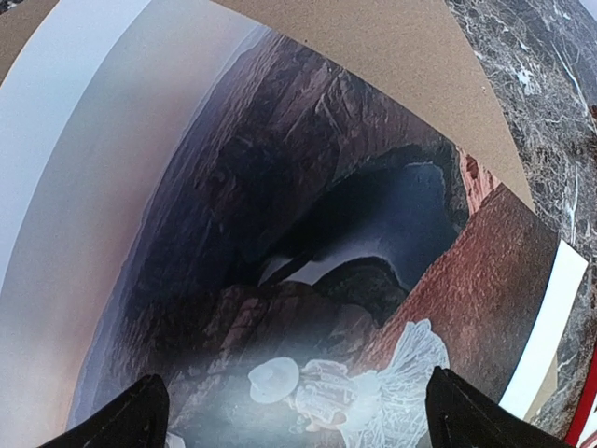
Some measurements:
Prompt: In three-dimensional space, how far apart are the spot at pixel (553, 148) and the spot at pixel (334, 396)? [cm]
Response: 24.1 cm

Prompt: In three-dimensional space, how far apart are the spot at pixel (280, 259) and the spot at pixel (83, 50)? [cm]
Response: 13.4 cm

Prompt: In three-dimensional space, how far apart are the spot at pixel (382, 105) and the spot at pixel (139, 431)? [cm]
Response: 16.6 cm

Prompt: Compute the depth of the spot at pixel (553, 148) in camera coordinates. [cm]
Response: 18.9 cm

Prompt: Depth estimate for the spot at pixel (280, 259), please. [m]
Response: 0.133 m

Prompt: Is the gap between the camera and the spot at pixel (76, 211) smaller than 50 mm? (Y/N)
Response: N

